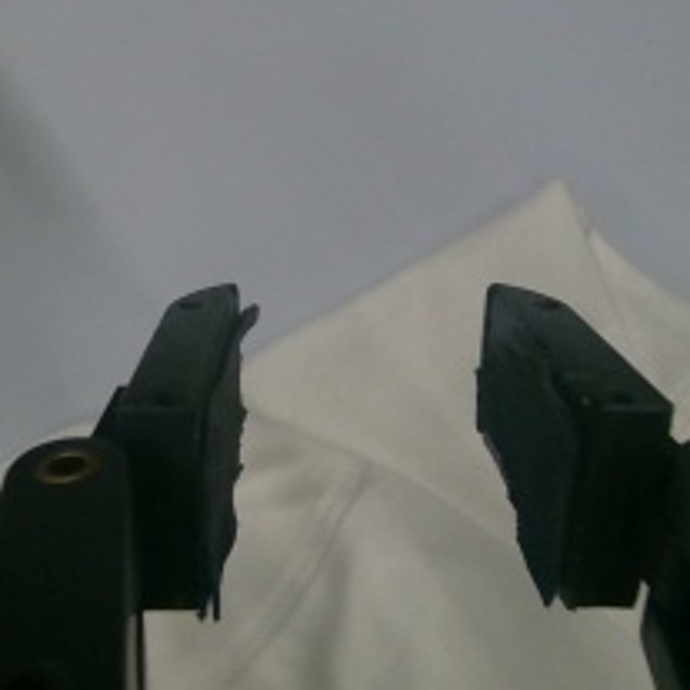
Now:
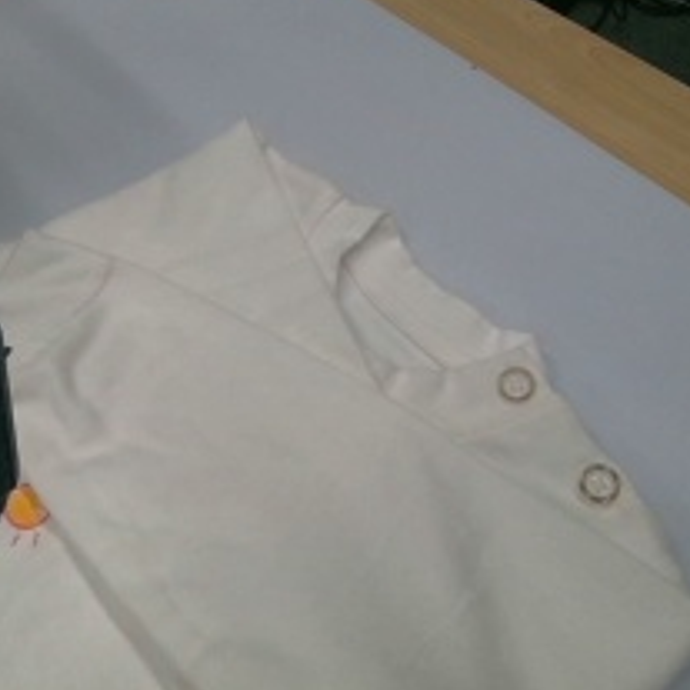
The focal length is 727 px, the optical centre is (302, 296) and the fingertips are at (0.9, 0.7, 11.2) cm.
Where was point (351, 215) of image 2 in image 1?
out of view
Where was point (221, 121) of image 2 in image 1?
[517, 179]
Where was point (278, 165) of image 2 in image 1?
[613, 269]
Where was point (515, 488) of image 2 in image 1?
out of view
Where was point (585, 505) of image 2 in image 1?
out of view
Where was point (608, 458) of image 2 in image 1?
out of view
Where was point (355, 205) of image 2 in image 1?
out of view
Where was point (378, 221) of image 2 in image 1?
out of view
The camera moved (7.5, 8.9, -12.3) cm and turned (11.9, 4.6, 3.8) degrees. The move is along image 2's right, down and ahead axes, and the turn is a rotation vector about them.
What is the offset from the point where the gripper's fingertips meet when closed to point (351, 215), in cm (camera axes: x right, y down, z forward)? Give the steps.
Same point in image 1: out of view, so can't triangulate
Estimated depth ≈ 29.6 cm
Right of the camera = (x − centre x) × depth ÷ focal length = (351 − 302) × 29.6 ÷ 727 = 2.0 cm
Down from the camera = (y − centre y) × depth ÷ focal length = (215 − 296) × 29.6 ÷ 727 = -3.3 cm
From the fingertips = (right, down, depth) − fingertips = (2.0, -3.3, 29.6) − (0.9, 0.7, 11.2) = (1.1, -4.0, 18.4) cm
Is that point where the fingertips would close? no
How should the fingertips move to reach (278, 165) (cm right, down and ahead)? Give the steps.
Same point in image 1: (613, 269)
Lens distortion: small
With the camera's turn undone = (613, 269) rotated by (-11.9, -4.6, -3.8) degrees = (552, 401)
Shift in x = 552 − 278 = 274 px
Pixels from centre = 552 − 302 = 250 px
Depth = (focal length × move right − pixels from centre × move ahead) ÷ shift = (727 × 7.5 − 250 × (-12.3)) ÷ 274 = (5452.5 − (-3075)) ÷ 274 = 8527.5 ÷ 274 = 31.1 cm
Right of the camera = (x − centre x) × depth ÷ focal length = (278 − 302) × 31.1 ÷ 727 = -1.0 cm
Down from the camera = (y − centre y) × depth ÷ focal length = (165 − 296) × 31.1 ÷ 727 = -5.6 cm
From the fingertips = (right, down, depth) − fingertips = (-1.0, -5.6, 31.1) − (0.9, 0.7, 11.2) = (-1.9, -6.3, 19.9) cm
Is that point where the fingertips would close? no
